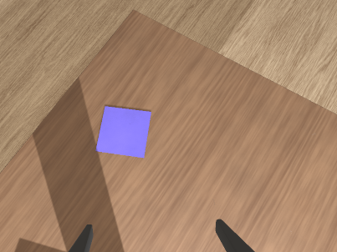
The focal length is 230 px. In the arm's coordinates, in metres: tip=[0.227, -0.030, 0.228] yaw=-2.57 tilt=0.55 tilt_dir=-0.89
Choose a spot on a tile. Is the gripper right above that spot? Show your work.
Tile: at (124, 132)
Where the gripper would land: (154, 218)
Offset right in the image ≈ -0.043 m
Offset up in the image ≈ 0.136 m
Image right, in the arm's axes = (cos(yaw), sin(yaw)) = (cos(-2.57), sin(-2.57)) = (-0.841, -0.541)
Image up, in the arm's axes = (-sin(yaw), cos(yaw)) = (0.541, -0.841)
Move = offset right * image right + offset up * image up = -0.043 * (-0.841, -0.541) + 0.136 * (0.541, -0.841) = (0.110, -0.091) m
Target = tip + move = (0.227, -0.030) + (0.110, -0.091) = (0.337, -0.121) m
Length of the move = sqrt(0.110^2 + (-0.091)^2) = 0.143 m
Lined up (within 0.02 m)? 0.143 >= 0.02, so no
